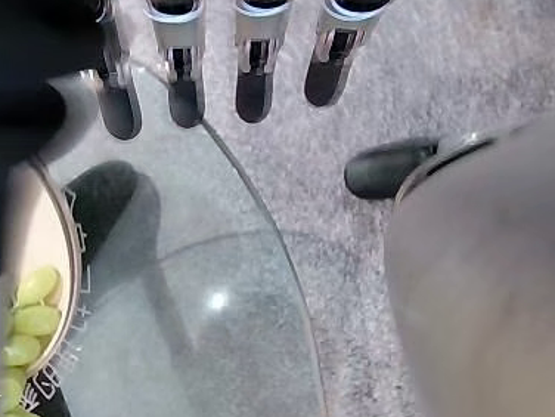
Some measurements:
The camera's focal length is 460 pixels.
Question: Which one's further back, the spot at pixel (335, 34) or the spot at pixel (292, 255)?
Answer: the spot at pixel (292, 255)

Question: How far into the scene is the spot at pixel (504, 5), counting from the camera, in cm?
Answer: about 63.0 cm

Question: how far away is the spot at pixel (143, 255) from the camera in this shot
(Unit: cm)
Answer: about 72.1 cm

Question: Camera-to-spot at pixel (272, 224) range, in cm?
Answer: about 69.2 cm

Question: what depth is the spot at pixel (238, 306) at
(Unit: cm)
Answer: about 71.1 cm

